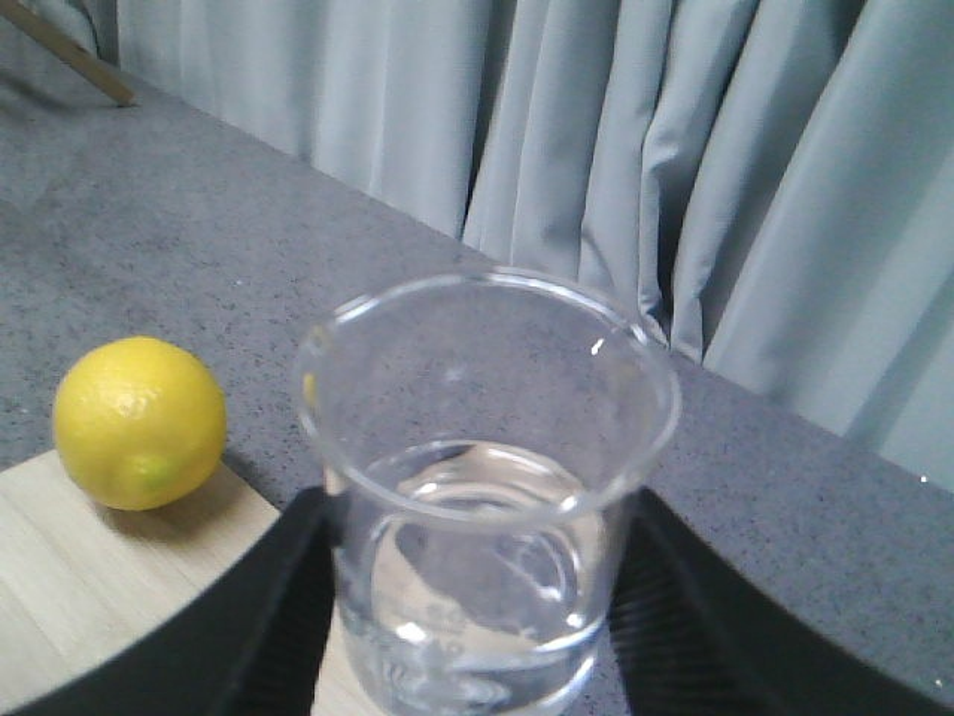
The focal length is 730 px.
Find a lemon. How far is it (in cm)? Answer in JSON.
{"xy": [137, 406], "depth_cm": 27.5}
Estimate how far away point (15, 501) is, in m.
0.30
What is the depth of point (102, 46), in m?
0.83
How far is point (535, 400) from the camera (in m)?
0.12
